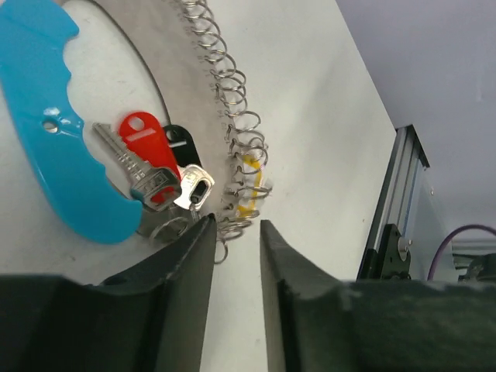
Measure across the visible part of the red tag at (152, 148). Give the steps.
Real size ≈ 1.8 cm
Endpoints: (139, 157), (167, 138)
Size in pixels = √((167 − 139)² + (157 − 138)²) = 34 px
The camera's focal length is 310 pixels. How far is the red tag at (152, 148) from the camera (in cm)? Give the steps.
Distance from the camera = focal length × real size ÷ size in pixels = 310 × 1.8 ÷ 34 = 16.4 cm
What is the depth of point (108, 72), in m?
0.159
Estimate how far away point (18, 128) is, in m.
0.125
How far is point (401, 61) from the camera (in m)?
0.433
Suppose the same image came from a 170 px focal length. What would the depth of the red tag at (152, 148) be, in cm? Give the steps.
Distance from the camera = focal length × real size ÷ size in pixels = 170 × 1.8 ÷ 34 = 9.0 cm
